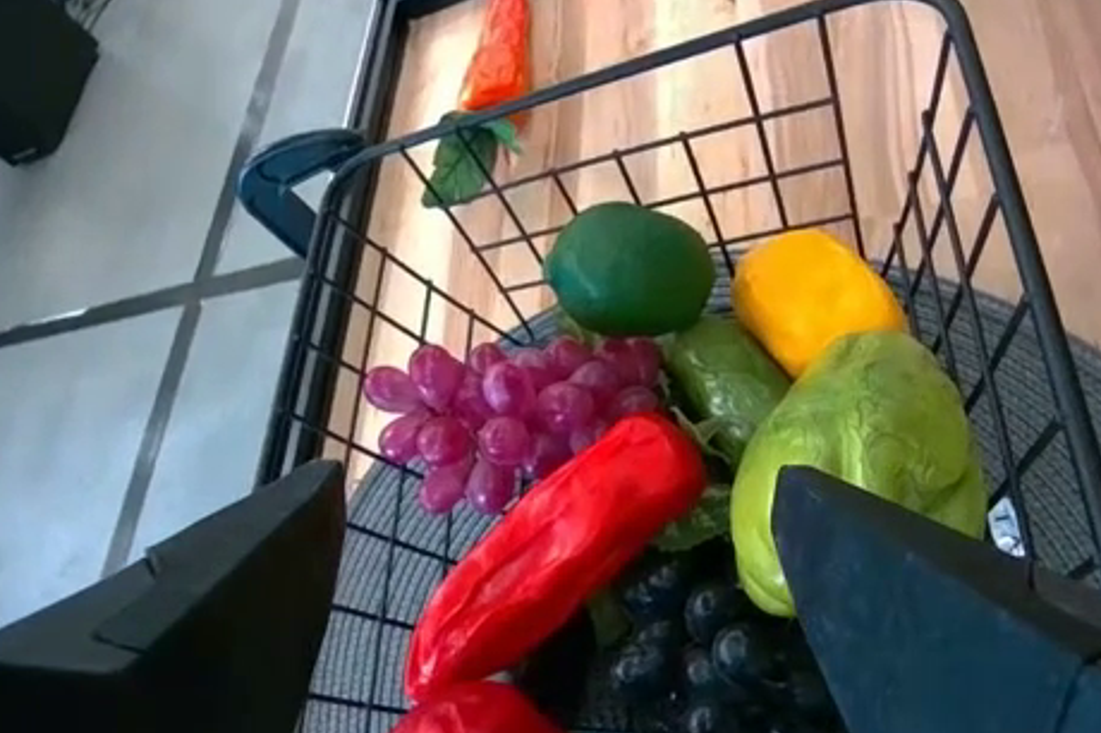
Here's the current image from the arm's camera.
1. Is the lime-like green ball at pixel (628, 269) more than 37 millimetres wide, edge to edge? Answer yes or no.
yes
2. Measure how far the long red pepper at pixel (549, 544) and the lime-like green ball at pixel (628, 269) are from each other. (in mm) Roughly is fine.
99
